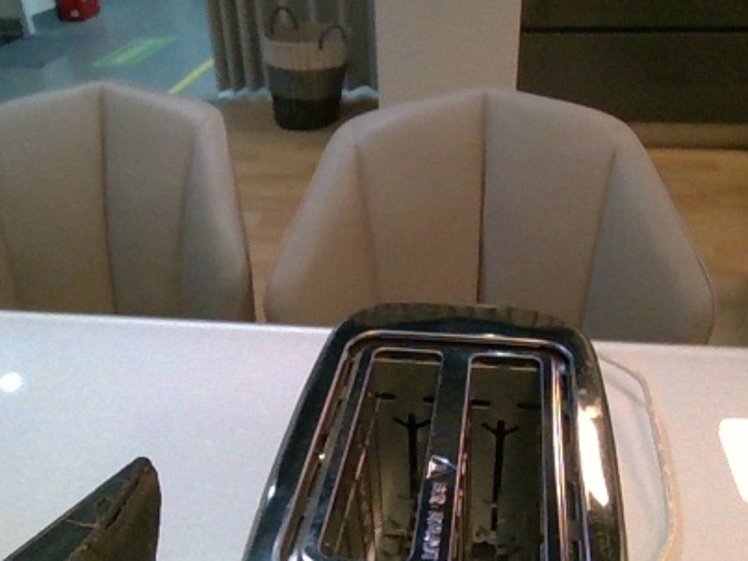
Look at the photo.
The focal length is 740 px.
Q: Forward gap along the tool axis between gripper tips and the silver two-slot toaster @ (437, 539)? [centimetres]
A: About 13.7 cm.
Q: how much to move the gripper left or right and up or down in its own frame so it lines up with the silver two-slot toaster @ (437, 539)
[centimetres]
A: Right: 0.6 cm, down: 15.3 cm.
